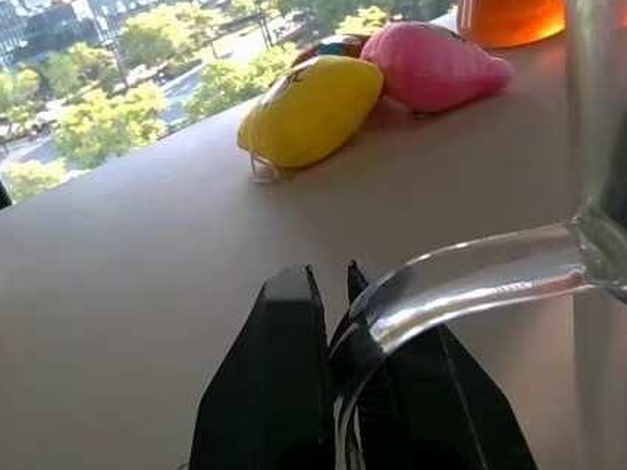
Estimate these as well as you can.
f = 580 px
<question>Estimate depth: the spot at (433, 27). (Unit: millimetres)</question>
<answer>377 millimetres</answer>
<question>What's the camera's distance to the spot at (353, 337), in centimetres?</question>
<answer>7.5 centimetres</answer>
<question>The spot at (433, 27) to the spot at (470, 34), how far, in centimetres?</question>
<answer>13.1 centimetres</answer>
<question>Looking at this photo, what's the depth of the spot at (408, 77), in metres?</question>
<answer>0.378 metres</answer>
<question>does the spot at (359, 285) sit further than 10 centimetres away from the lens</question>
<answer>no</answer>
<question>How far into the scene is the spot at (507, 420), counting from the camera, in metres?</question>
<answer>0.067 metres</answer>
